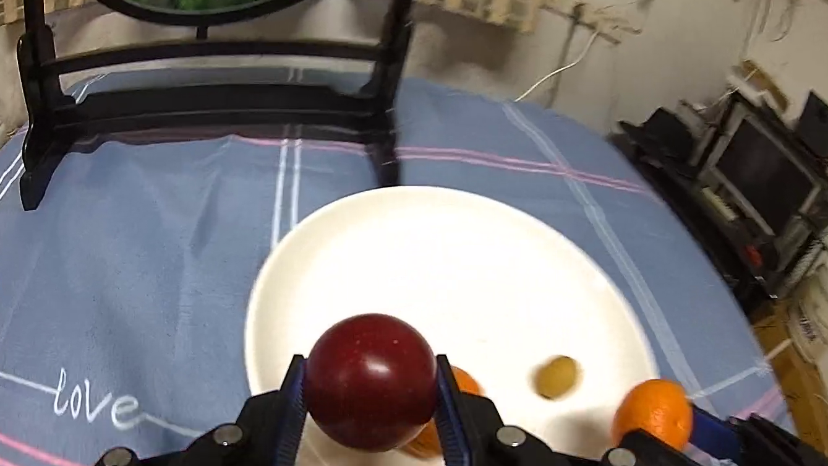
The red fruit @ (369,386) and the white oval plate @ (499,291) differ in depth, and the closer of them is the red fruit.
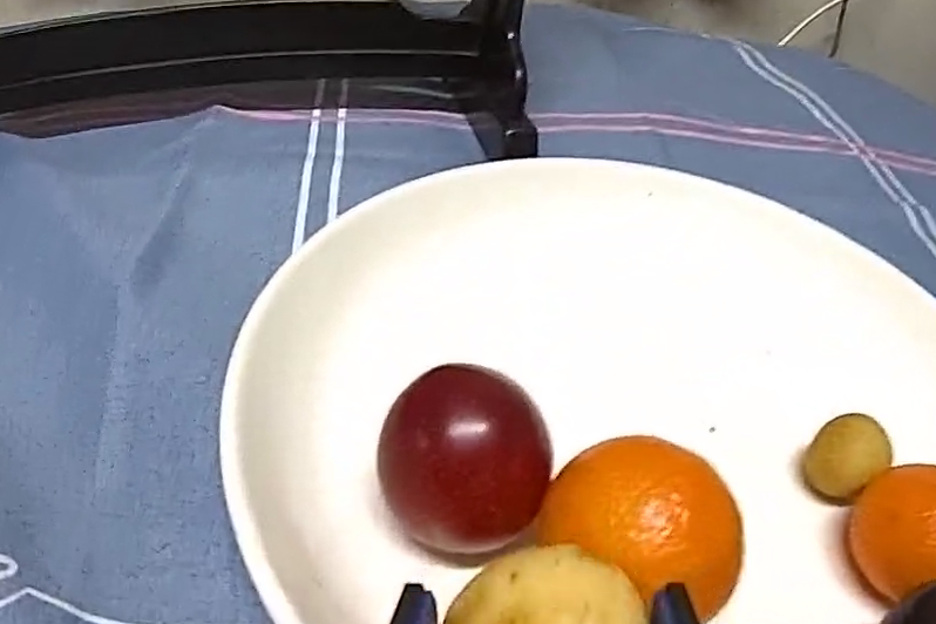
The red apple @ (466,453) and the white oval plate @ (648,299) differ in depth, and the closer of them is the red apple.
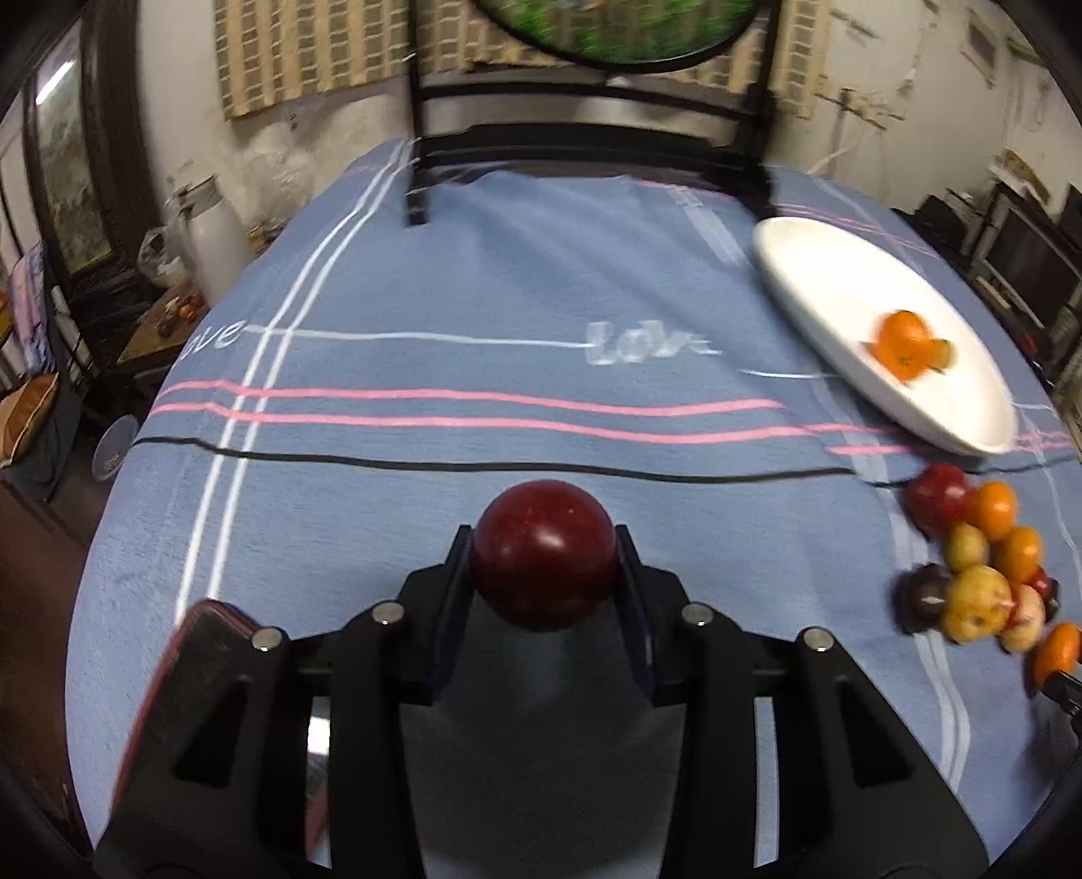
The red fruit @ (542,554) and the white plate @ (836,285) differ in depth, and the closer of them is the red fruit.
